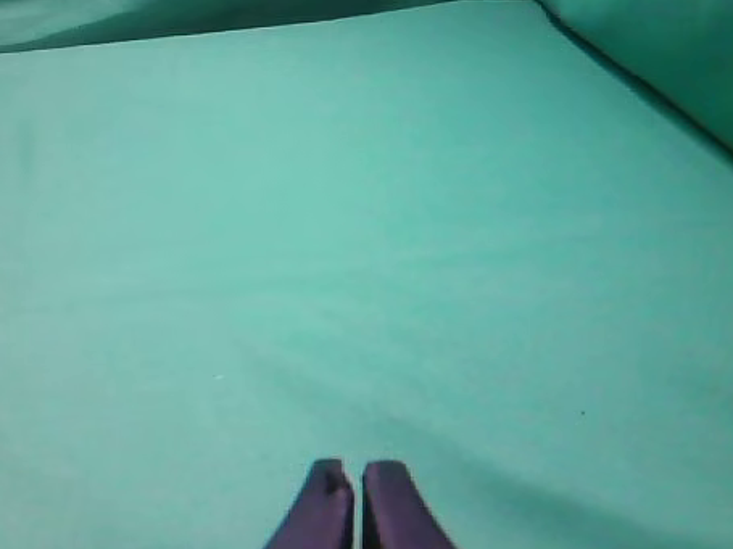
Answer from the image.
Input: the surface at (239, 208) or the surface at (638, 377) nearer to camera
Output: the surface at (638, 377)
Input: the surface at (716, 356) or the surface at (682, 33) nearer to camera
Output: the surface at (716, 356)
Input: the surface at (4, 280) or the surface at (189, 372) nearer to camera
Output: the surface at (189, 372)
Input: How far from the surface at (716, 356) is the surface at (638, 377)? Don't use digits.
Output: four centimetres
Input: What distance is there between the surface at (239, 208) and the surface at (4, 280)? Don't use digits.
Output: twelve centimetres
